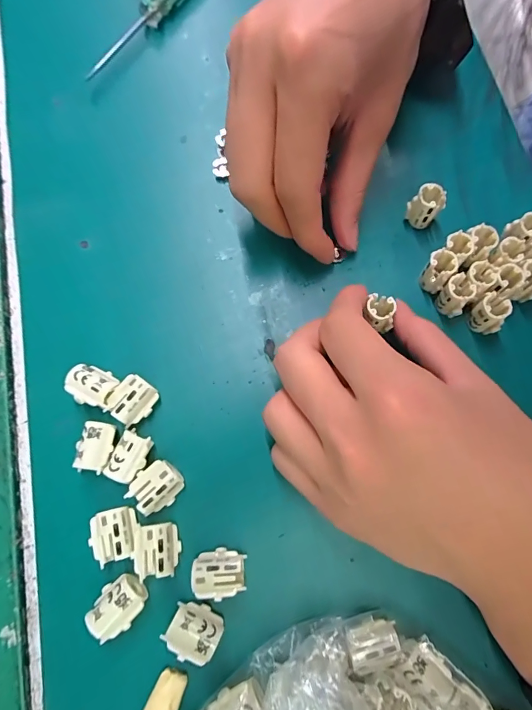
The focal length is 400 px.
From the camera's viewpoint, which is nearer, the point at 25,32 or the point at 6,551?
the point at 6,551

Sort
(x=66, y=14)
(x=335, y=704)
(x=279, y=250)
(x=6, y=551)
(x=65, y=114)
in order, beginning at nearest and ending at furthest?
1. (x=335, y=704)
2. (x=6, y=551)
3. (x=279, y=250)
4. (x=65, y=114)
5. (x=66, y=14)

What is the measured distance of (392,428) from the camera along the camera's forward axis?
13.3cm

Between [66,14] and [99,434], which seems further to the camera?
[66,14]

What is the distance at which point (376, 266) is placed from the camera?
228mm

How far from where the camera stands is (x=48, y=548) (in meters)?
0.188

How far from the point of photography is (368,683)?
0.156 meters

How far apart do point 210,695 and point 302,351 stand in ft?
0.491

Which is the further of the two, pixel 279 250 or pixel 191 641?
pixel 279 250

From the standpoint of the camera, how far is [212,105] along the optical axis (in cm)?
25.7

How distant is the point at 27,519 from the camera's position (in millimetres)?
193

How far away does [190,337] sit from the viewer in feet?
0.717

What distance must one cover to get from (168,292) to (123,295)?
0.024 meters

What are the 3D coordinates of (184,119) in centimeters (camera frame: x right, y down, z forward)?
(-4.9, -14.4, 25.7)

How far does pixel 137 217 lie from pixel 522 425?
22.3 cm

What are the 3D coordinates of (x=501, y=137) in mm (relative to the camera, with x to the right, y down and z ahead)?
(145, -133, 242)

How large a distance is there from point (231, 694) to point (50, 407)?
6.01 inches

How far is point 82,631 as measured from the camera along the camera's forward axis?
0.175 metres

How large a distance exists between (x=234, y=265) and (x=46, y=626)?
0.192 m

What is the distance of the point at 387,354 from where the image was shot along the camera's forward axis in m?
0.152

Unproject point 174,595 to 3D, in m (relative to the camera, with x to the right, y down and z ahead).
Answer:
(-0.040, 0.107, 0.178)

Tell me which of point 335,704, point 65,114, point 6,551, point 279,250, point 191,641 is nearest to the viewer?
point 335,704

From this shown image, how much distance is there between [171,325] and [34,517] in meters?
0.111
